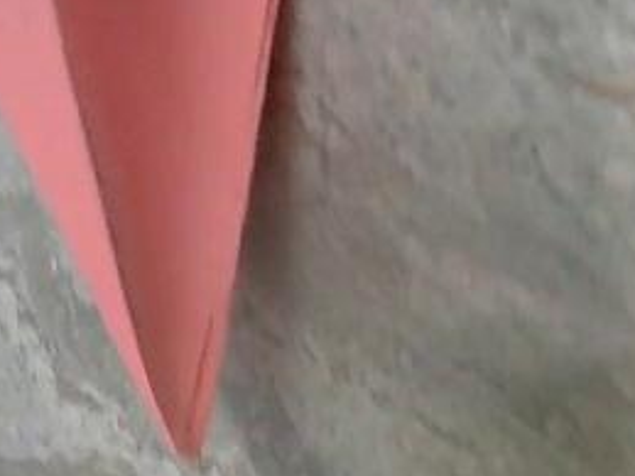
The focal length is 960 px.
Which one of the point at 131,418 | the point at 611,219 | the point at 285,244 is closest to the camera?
the point at 611,219

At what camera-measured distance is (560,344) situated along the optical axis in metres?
0.074

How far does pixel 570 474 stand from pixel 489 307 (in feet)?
0.048

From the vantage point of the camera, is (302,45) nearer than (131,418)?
Yes

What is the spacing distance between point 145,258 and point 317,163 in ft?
0.058

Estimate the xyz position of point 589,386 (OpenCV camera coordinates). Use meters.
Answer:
(0.021, 0.011, 0.073)

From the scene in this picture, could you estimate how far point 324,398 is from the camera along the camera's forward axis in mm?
92

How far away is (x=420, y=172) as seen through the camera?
8.0 centimetres

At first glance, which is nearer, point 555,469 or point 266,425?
point 555,469

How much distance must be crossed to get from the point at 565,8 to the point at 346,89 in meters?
0.021

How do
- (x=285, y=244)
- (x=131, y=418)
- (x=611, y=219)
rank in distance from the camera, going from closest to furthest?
(x=611, y=219), (x=285, y=244), (x=131, y=418)

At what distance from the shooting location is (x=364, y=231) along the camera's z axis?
0.279 ft

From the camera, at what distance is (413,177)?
80mm

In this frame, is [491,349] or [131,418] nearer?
[491,349]

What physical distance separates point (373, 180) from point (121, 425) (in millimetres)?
51

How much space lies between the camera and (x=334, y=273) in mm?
88

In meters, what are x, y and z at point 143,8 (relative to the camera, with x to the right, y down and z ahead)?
(-0.015, -0.020, 0.085)

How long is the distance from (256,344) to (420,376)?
2.0cm

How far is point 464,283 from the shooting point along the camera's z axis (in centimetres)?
7.9

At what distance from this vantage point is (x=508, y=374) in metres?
0.078

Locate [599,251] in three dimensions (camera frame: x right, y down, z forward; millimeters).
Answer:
(21, 1, 70)

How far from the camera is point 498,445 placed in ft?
0.261
